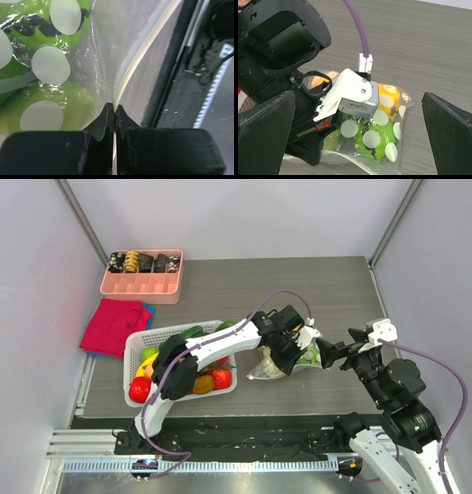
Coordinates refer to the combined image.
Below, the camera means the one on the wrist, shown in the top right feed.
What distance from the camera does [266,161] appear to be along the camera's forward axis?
0.11 meters

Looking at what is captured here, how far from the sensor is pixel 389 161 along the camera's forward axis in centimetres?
39.3

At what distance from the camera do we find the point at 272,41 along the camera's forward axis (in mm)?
209

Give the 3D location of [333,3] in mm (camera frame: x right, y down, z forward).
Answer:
(-72, -284, 723)

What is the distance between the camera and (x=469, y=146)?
85 mm

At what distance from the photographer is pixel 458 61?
0.56 m

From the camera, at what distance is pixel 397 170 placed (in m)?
0.42

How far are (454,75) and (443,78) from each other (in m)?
0.03

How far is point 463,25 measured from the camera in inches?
24.89

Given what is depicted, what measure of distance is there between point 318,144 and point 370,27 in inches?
17.04

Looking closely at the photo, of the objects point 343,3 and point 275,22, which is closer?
point 275,22

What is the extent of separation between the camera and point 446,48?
0.58 meters

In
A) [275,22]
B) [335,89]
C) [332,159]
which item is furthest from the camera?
[332,159]

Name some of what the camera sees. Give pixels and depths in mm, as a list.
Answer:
- green pepper (369, 141): 377 mm

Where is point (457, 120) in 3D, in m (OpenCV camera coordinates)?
(0.044, 0.014, 0.094)

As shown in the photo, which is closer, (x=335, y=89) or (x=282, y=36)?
(x=282, y=36)

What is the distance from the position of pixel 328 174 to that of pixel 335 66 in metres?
0.26

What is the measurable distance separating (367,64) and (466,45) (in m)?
0.44
